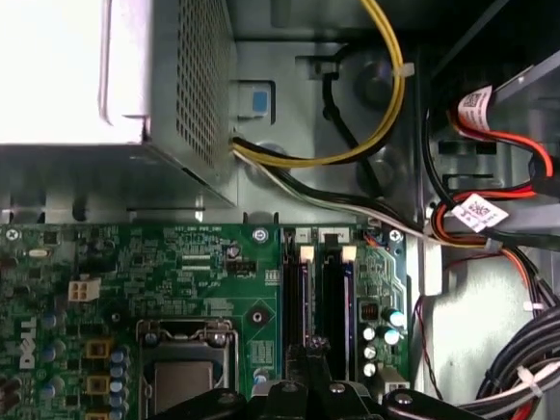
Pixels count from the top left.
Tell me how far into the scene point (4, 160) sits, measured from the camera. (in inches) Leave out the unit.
3.1
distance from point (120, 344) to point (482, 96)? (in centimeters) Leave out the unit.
20.9
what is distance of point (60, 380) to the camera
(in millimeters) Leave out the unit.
199
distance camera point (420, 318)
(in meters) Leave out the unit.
0.211
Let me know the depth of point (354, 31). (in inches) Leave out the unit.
8.4
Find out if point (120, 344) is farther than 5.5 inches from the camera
Yes
